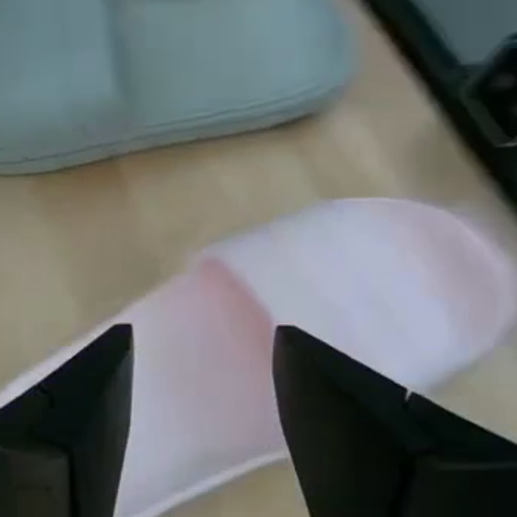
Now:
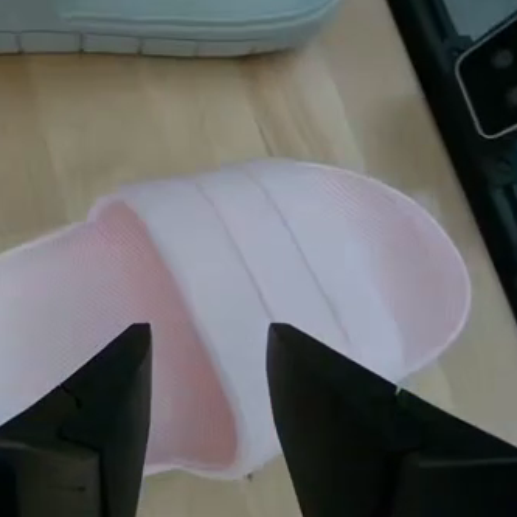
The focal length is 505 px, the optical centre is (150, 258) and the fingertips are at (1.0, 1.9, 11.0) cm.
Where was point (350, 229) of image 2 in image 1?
[397, 247]
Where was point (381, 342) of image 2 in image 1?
[439, 338]
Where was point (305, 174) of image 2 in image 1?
[347, 209]
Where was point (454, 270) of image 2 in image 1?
[495, 265]
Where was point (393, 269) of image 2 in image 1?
[441, 273]
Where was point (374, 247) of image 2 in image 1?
[421, 258]
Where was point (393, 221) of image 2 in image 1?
[434, 233]
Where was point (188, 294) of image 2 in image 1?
[275, 317]
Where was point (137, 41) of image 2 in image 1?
[195, 131]
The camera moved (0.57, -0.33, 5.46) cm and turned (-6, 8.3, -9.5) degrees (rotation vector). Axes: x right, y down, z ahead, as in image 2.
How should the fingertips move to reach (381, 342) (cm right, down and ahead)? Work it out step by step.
In image 1: (439, 338)
Lens distortion: small
Corrected for the turn = (439, 338) rotated by (6, -8.3, 9.5) degrees = (334, 318)
Disparity in x = 334 - 381 = -47 px
Pixels from centre = 334 - 150 = 184 px
Depth = (focal length * move right - pixels from centre * move ahead) / disparity = (505 * 0.57 - 184 * 5.46) / (-47) = (287.85 - 1004.64) / (-47) = -716.79 / (-47) = 15.3 cm
Right of the camera = (x - centre x) * depth / focal length = (381 - 150) * 15.3 / 505 = 7.0 cm
Down from the camera = (y - centre y) * depth / focal length = (342 - 258) * 15.3 / 505 = 2.5 cm
From the fingertips = (right, down, depth) - fingertips = (7.0, 2.5, 15.3) - (1.0, 1.9, 11.0) = (6.0, 0.6, 4.3) cm
If I closed now, would that point be between the fingertips? no
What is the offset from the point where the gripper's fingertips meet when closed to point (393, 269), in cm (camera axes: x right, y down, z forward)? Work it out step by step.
In image 1: (441, 273)
Lens distortion: small
Corrected for the turn = (441, 273) rotated by (6, -8.3, 9.5) degrees = (349, 260)
Disparity in x = 349 - 393 = -44 px
Pixels from centre = 349 - 150 = 199 px
Depth = (focal length * move right - pixels from centre * move ahead) / disparity = (505 * 0.57 - 199 * 5.46) / (-44) = (287.85 - 1086.54) / (-44) = -798.69 / (-44) = 18.2 cm
Right of the camera = (x - centre x) * depth / focal length = (393 - 150) * 18.2 / 505 = 8.8 cm
Down from the camera = (y - centre y) * depth / focal length = (269 - 258) * 18.2 / 505 = 0.4 cm
From the fingertips = (right, down, depth) - fingertips = (8.8, 0.4, 18.2) - (1.0, 1.9, 11.0) = (7.8, -1.5, 7.2) cm
If I closed now, would that point be between the fingertips? no
